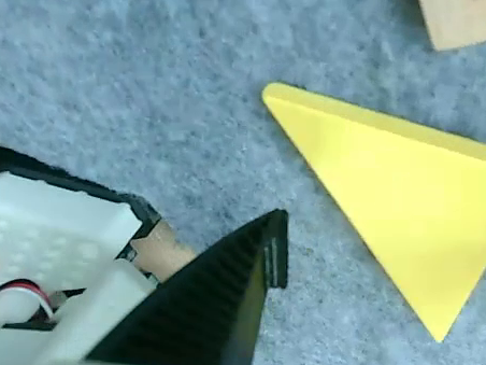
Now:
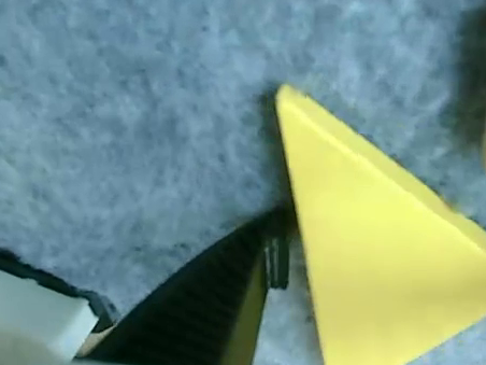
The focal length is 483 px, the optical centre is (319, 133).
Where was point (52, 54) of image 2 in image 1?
out of view
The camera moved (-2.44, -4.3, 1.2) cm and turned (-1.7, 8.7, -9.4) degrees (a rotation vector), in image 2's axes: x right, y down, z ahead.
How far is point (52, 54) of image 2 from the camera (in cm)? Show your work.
In image 1: out of view, so can't triangulate
Depth by eye ~ 10.2 cm
